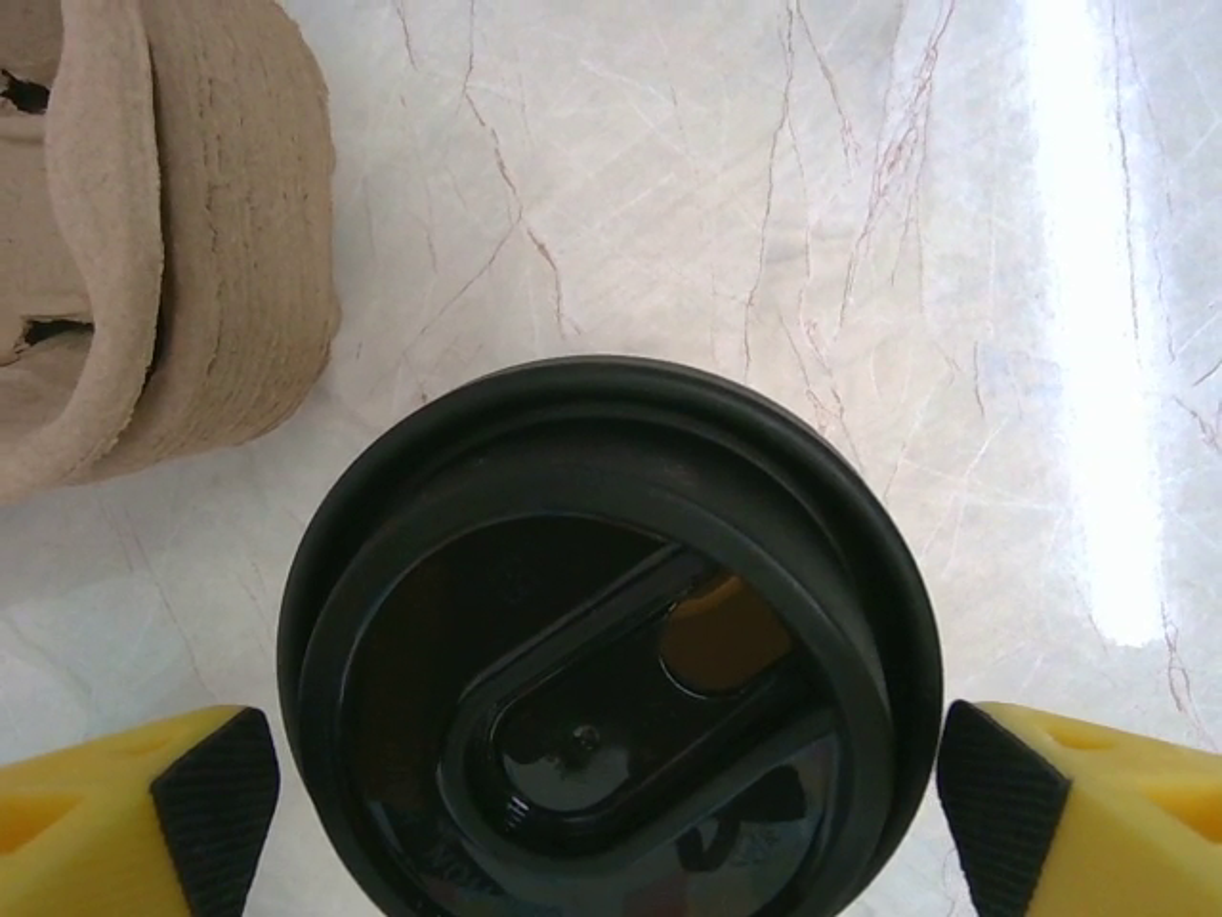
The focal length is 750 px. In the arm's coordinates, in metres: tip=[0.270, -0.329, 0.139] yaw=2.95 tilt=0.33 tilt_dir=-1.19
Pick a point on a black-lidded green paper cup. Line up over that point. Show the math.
Black-lidded green paper cup: pixel (608, 650)
Going straight down, the gripper lands at: (606, 744)
Gap right in the picture ≈ 0.001 m
Gap up in the picture ≈ 0.014 m
Picture right, in the arm's axes = (cos(yaw), sin(yaw)) = (cos(2.95), sin(2.95)) = (-0.982, 0.190)
Picture up, in the arm's axes = (-sin(yaw), cos(yaw)) = (-0.190, -0.982)
Move = gap right × picture right + gap up × picture up = 0.001 × (-0.982, 0.190) + 0.014 × (-0.190, -0.982) = (-0.004, -0.014) m
New position = tip + move = (0.270, -0.329) + (-0.004, -0.014) = (0.266, -0.343) m
Length of the move = √((-0.004)² + (-0.014)²) = 0.015 m
Lined up to begin with (within 0.02 m)? 0.015 < 0.02, so yes
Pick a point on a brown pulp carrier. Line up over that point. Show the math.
Brown pulp carrier: pixel (172, 249)
Going straight down, the gripper lands at: (606, 744)
Gap right in the picture ≈ -0.072 m
Gap up in the picture ≈ 0.063 m
Picture right, in the arm's axes = (cos(yaw), sin(yaw)) = (cos(2.95), sin(2.95)) = (-0.982, 0.190)
Picture up, in the arm's axes = (-sin(yaw), cos(yaw)) = (-0.190, -0.982)
Move = gap right × picture right + gap up × picture up = -0.072 × (-0.982, 0.190) + 0.063 × (-0.190, -0.982) = (0.059, -0.076) m
New position = tip + move = (0.270, -0.329) + (0.059, -0.076) = (0.329, -0.405) m
Length of the move = √(0.059² + (-0.076)²) = 0.096 m
Lined up to begin with (within 0.02 m)? 0.096 ≥ 0.02, so no
